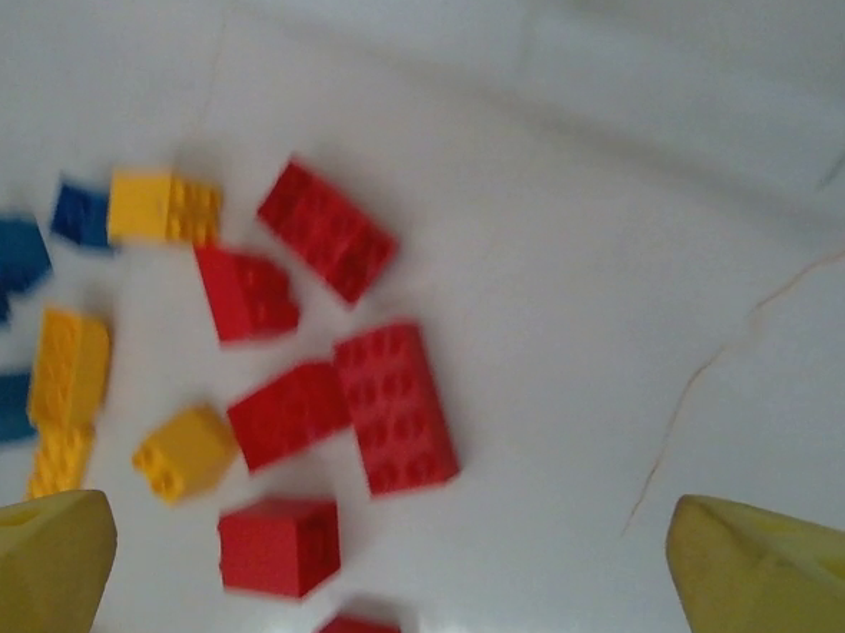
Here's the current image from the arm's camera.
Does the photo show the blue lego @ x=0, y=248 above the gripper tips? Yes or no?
Yes.
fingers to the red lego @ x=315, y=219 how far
Approx. 15.4 centimeters.
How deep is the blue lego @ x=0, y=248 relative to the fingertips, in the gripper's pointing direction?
Approx. 22.3 centimeters.
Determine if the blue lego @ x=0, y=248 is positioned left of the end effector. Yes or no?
Yes.
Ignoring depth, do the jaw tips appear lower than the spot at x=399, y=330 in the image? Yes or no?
Yes.
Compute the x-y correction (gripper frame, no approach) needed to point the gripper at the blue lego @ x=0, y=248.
Left: 21.6 centimeters, down: 3.1 centimeters.
